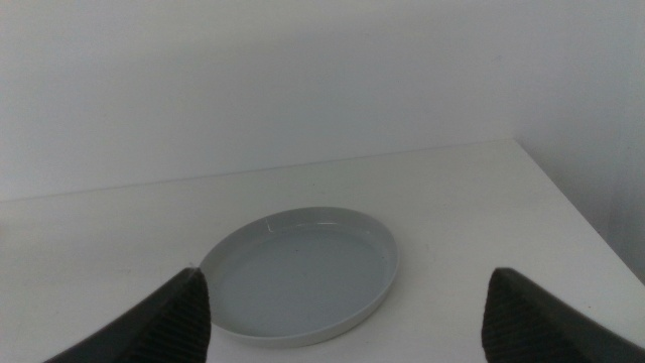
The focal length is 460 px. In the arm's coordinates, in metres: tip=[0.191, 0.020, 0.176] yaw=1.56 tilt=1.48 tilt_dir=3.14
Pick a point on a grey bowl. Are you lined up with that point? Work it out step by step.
Grey bowl: pixel (298, 270)
Where the gripper would land if lowered straight down: below the image
Offset right in the image ~ -0.050 m
Offset up in the image ~ 0.254 m
Image right, in the arm's axes = (cos(yaw), sin(yaw)) = (cos(1.56), sin(1.56)) = (0.011, 1.000)
Image up, in the arm's axes = (-sin(yaw), cos(yaw)) = (-1.000, 0.011)
Move = offset right * image right + offset up * image up = -0.050 * (0.011, 1.000) + 0.254 * (-1.000, 0.011) = (-0.255, -0.047) m
New position = tip + move = (0.191, 0.020) + (-0.255, -0.047) = (-0.064, -0.027) m
Distance to move = sqrt((-0.255)**2 + (-0.047)**2) = 0.259 m
Lined up (within 0.02 m)? 0.259 >= 0.02, so no
